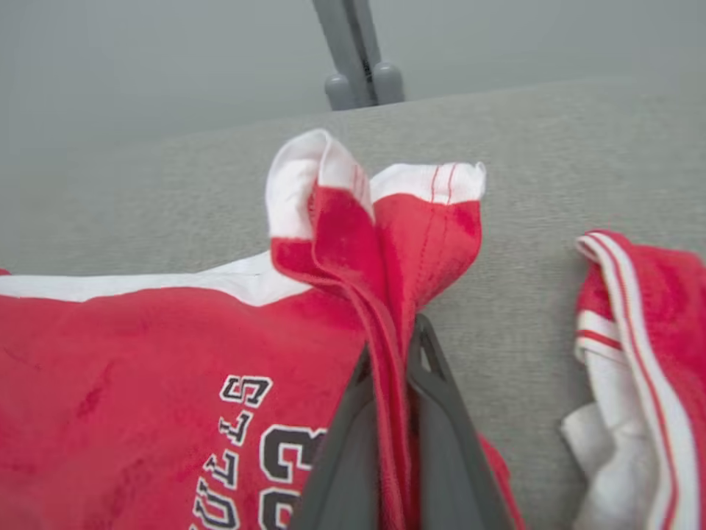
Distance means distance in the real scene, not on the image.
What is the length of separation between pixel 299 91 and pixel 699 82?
19.46 inches

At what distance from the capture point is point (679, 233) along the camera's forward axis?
157mm

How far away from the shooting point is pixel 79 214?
1.047ft

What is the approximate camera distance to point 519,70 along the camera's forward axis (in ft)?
1.61

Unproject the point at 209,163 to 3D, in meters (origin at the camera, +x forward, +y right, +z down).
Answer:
(0.302, -0.109, -0.078)

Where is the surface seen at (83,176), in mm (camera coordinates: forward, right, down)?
(351, -236, -77)

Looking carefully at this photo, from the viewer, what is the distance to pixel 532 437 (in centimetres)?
13.0

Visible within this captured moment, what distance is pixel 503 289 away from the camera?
0.563 feet

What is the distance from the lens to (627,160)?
0.20 m

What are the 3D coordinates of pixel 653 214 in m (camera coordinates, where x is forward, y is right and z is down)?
(0.168, 0.152, -0.026)

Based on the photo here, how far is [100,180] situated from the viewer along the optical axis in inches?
13.33

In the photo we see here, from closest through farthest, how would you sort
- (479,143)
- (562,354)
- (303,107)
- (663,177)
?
(562,354)
(663,177)
(479,143)
(303,107)

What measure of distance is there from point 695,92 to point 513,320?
0.21 meters

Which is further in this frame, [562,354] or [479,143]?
[479,143]

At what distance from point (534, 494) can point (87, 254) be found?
1.044 feet

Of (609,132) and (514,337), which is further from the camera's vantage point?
(609,132)

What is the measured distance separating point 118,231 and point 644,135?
360 mm

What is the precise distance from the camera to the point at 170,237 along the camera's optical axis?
26.5 cm

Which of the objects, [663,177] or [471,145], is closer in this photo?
[663,177]

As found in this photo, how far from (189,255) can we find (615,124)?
0.28 meters

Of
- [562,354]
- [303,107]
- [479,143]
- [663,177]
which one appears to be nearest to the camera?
[562,354]

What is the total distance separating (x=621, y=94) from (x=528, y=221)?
132 mm

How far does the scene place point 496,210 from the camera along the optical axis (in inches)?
8.01
